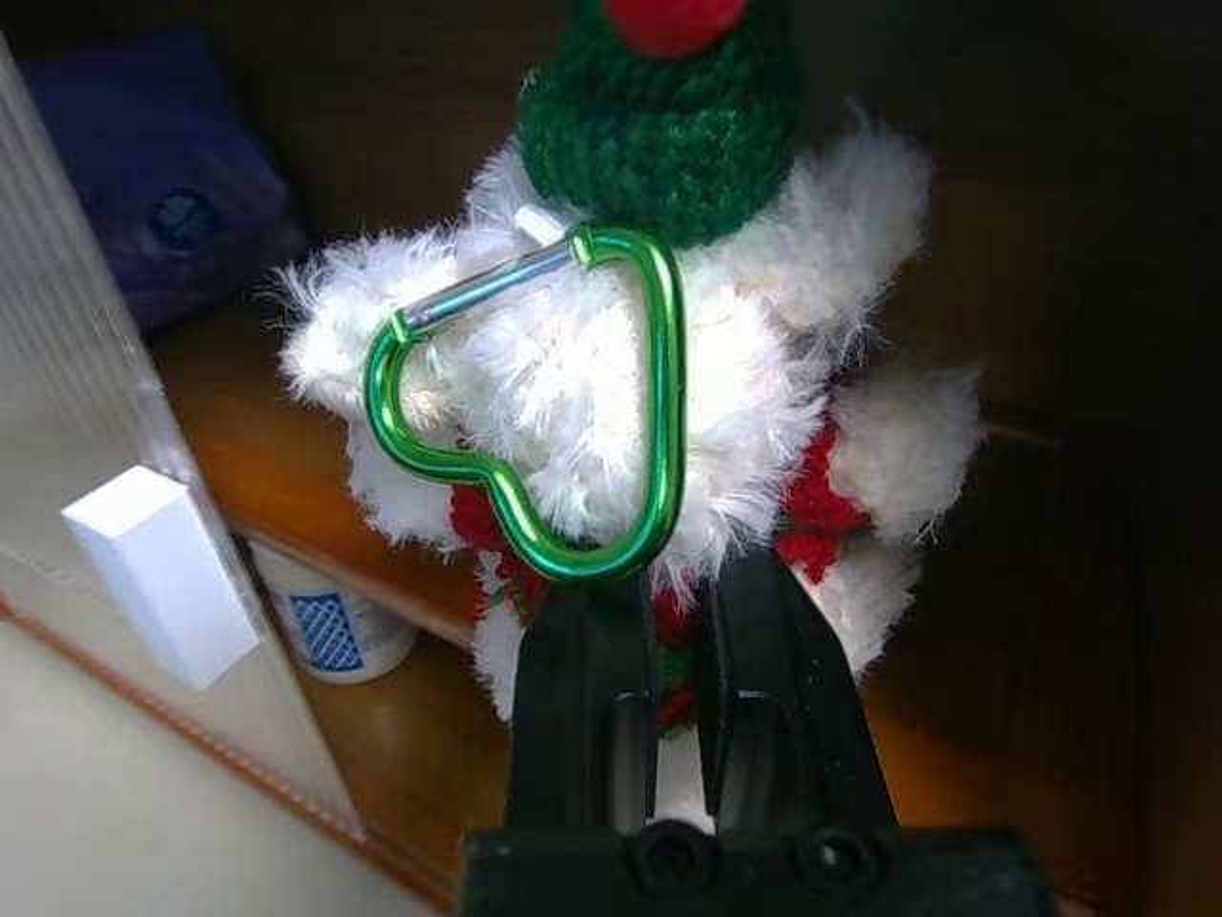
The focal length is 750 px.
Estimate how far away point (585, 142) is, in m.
0.081
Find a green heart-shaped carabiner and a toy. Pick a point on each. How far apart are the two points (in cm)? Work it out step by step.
Green heart-shaped carabiner: at (592, 247), depth ≈ 8.4 cm
Toy: at (659, 123), depth ≈ 8.2 cm
Offset across the image ≈ 1.5 cm
Depth offset = 8.4 - 8.2 = 0.2 cm
Straight-line distance = √(offset across the image² + depth offset²) = √(1.5² + 0.2²) = 1.5 cm
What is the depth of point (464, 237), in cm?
9.6
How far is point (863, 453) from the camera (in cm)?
10.5
